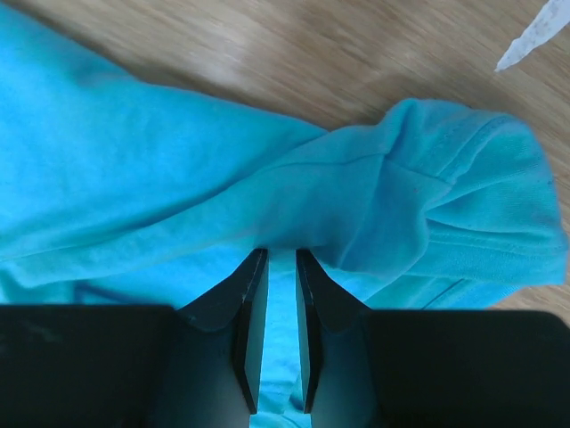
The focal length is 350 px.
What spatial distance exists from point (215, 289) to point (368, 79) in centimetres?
8.5

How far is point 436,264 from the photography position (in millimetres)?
141

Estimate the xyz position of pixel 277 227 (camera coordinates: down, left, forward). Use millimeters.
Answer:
(6, 4, 137)

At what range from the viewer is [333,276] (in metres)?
0.14

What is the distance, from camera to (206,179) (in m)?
0.13

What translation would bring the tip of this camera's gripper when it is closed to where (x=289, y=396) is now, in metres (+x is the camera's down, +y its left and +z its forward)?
(0.089, -0.004, 0.055)

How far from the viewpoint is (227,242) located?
0.14 meters

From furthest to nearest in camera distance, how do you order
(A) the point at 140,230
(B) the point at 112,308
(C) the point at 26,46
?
(A) the point at 140,230 > (C) the point at 26,46 > (B) the point at 112,308

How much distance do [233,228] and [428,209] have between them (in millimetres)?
73

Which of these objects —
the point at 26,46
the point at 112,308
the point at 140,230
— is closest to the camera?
the point at 112,308

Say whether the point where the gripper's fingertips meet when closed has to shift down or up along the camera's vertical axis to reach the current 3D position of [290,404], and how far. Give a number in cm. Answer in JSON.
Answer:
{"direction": "down", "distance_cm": 9.7}

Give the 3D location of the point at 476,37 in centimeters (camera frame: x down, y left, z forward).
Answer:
(-5.7, -6.1, 11.1)

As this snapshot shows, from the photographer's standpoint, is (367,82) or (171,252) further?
(171,252)

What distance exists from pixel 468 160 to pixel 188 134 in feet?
0.31

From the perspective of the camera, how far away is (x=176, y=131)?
0.12 meters

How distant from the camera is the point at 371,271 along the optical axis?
0.14 metres

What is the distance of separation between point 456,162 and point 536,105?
0.125 ft

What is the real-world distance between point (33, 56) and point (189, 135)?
53mm

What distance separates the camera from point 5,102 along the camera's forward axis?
117 millimetres

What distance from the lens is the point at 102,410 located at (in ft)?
0.10

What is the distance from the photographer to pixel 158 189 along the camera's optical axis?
0.13 m

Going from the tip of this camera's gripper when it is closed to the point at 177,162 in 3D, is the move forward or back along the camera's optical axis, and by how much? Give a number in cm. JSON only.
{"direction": "back", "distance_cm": 2.1}

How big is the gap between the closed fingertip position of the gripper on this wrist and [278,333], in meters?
0.05

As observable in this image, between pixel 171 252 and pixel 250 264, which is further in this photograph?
pixel 171 252

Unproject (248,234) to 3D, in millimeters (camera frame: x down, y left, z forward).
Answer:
(8, 15, 138)

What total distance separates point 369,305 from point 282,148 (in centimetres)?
8.4
